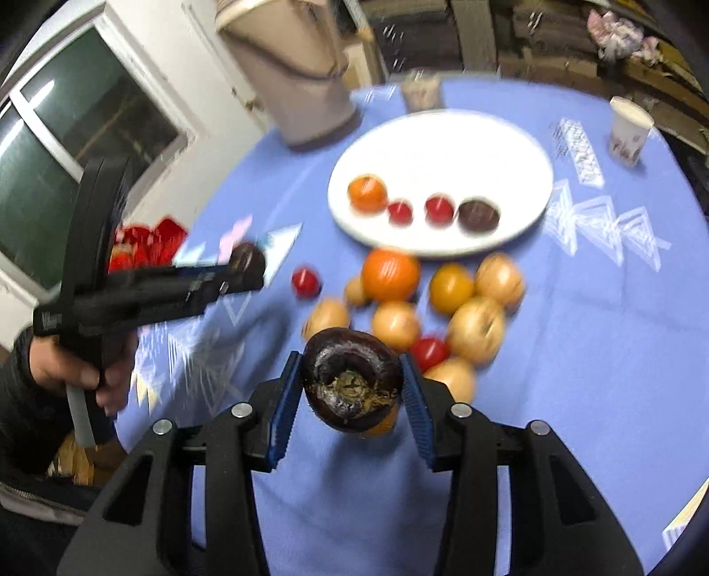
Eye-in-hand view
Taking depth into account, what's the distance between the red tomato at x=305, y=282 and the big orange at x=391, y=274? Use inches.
About 3.7 in.
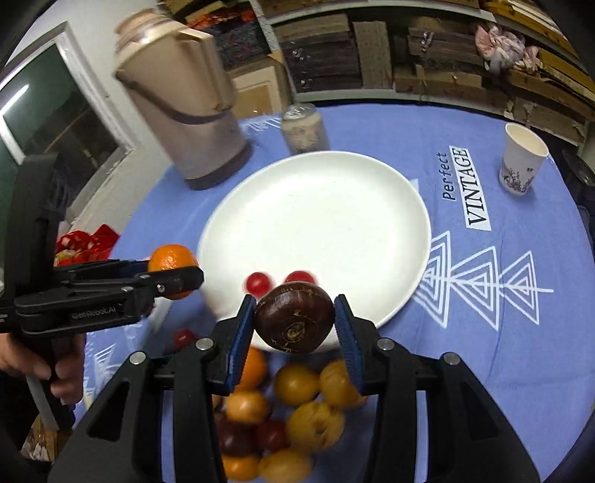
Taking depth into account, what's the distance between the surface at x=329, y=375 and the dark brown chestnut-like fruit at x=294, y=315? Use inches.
About 3.2 in.
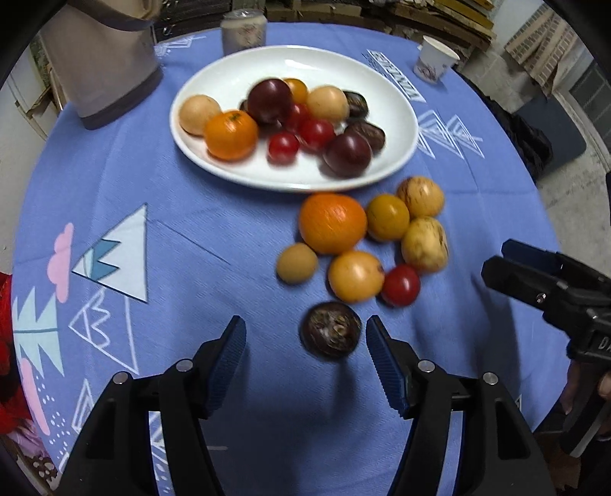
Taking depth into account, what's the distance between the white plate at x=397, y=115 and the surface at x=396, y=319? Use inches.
About 8.7 in.
